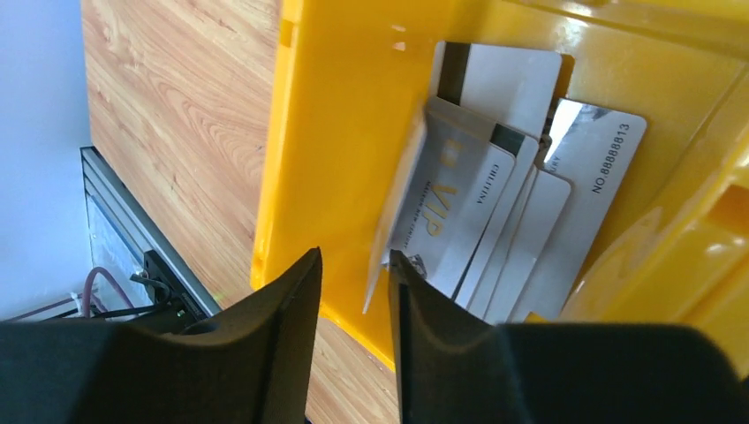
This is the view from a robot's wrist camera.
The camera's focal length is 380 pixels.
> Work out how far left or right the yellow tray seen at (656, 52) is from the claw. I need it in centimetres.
9.4 centimetres to the right
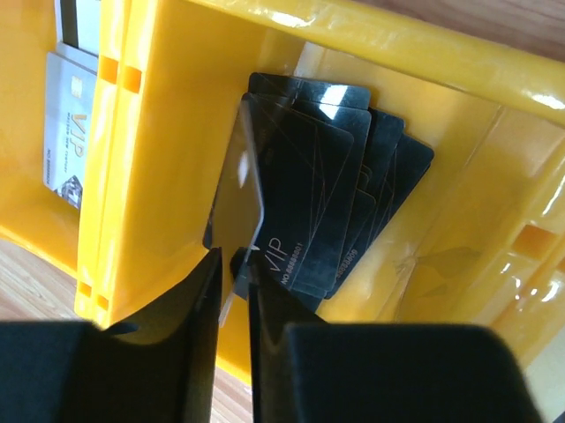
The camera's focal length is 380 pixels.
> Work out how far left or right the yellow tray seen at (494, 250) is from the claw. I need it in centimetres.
6.4 centimetres to the right
